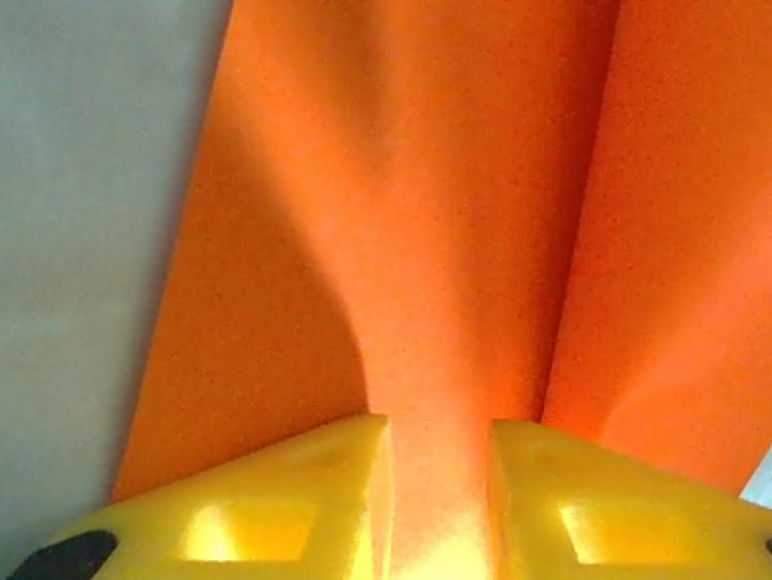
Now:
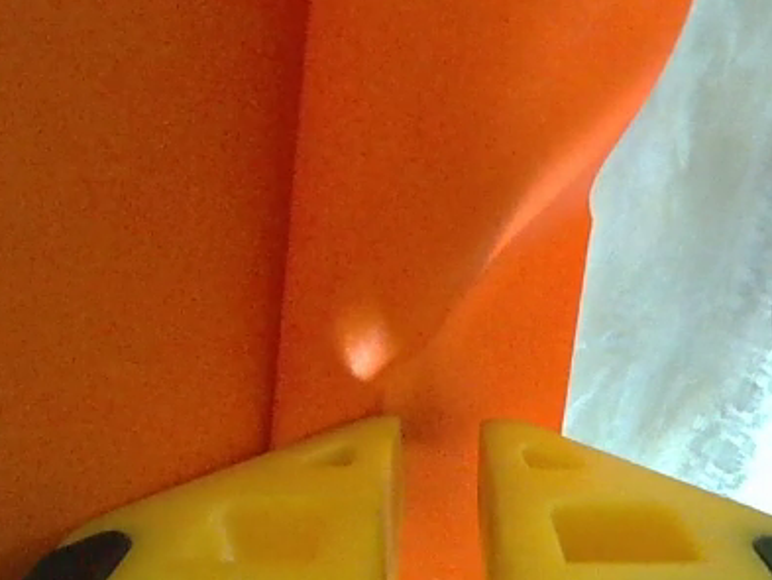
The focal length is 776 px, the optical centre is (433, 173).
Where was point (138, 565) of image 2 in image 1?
on the gripper
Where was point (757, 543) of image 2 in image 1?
on the gripper
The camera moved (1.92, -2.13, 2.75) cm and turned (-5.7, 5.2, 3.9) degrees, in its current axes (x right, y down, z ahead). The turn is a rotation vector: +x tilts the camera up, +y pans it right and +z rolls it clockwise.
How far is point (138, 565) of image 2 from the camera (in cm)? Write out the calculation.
Same point in image 1: it moves with the camera, so can't triangulate
Depth: about 5.9 cm
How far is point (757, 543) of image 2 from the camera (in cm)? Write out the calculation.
Same point in image 1: it moves with the camera, so can't triangulate
Depth: about 6.2 cm
